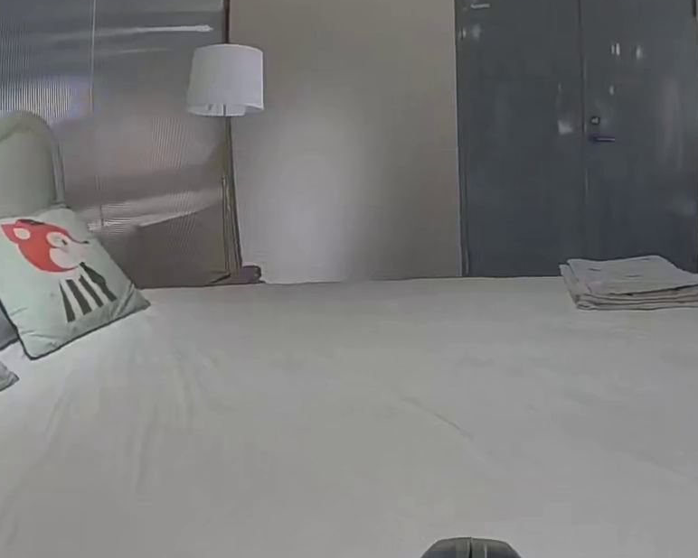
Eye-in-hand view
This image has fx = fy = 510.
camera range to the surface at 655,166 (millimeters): 2521
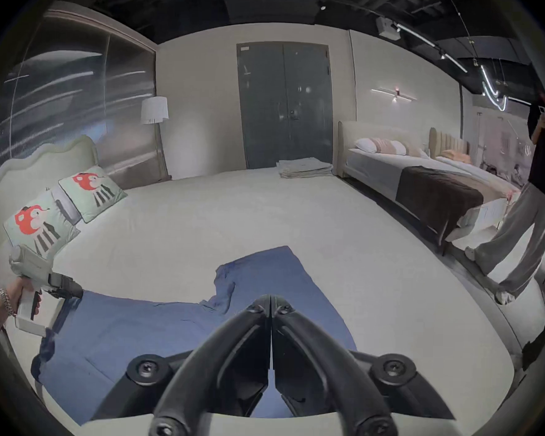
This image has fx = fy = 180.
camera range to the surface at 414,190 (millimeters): 1180
